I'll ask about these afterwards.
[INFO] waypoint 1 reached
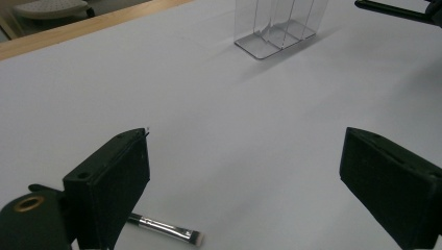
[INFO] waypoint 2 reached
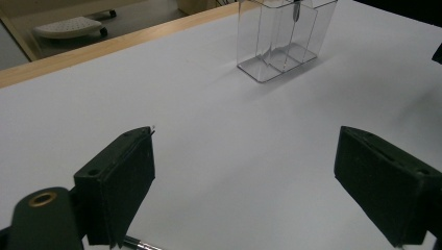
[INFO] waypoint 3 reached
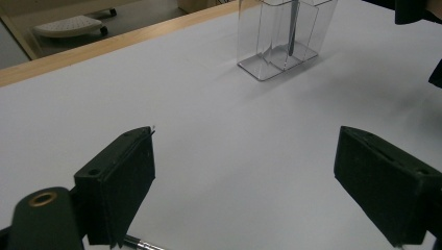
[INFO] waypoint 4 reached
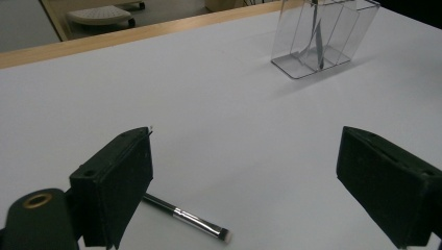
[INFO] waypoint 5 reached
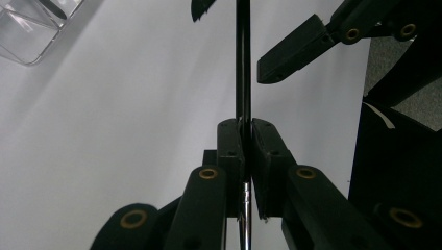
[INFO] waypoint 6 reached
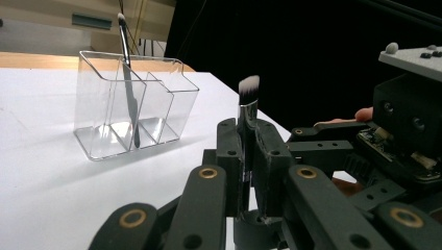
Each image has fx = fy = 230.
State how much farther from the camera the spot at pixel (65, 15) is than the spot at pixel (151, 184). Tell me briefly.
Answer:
Around 0.951 metres deeper.
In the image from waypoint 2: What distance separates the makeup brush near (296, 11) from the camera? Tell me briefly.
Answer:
Roughly 0.259 metres.
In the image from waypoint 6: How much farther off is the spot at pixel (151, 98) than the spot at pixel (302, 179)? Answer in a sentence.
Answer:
It's 0.177 metres farther away.
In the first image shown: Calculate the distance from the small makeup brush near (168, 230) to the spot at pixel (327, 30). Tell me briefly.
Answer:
About 0.365 metres, straight-line.
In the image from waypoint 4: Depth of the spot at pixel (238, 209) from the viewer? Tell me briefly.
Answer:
Maybe 0.189 metres.
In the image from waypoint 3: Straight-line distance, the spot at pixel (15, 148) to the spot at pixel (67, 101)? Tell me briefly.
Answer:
roughly 0.077 metres
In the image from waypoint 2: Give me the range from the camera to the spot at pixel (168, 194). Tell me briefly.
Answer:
Somewhere near 0.204 metres.
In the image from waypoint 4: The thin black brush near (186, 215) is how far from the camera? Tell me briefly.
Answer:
Somewhere near 0.183 metres.
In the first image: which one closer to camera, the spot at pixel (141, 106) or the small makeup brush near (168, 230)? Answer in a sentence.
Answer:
The nearer one is the small makeup brush near (168, 230).
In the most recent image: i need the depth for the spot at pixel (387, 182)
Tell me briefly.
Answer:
Close to 0.122 metres.
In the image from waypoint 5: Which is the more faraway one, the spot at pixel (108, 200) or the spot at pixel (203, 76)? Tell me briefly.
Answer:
Looks like the spot at pixel (203, 76).
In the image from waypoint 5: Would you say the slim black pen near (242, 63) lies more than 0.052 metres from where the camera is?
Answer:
Yes.
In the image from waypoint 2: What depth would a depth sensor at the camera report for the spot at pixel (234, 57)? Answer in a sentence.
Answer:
The spot at pixel (234, 57) sits about 0.359 metres away.
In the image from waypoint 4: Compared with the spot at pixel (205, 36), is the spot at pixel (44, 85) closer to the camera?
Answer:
Yes.
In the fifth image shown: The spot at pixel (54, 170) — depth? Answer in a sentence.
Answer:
Its depth is about 0.171 metres.
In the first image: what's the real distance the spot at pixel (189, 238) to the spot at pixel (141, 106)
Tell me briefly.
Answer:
Roughly 0.148 metres in a straight line.
